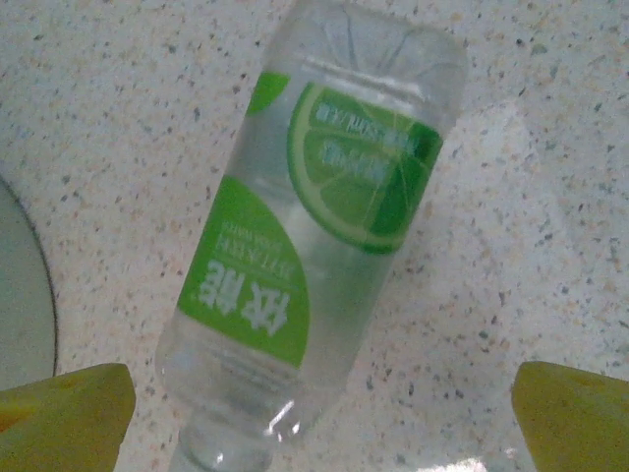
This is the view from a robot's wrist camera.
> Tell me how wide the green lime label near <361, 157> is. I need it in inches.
1.5 inches
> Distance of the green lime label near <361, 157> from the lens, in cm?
9.7 centimetres
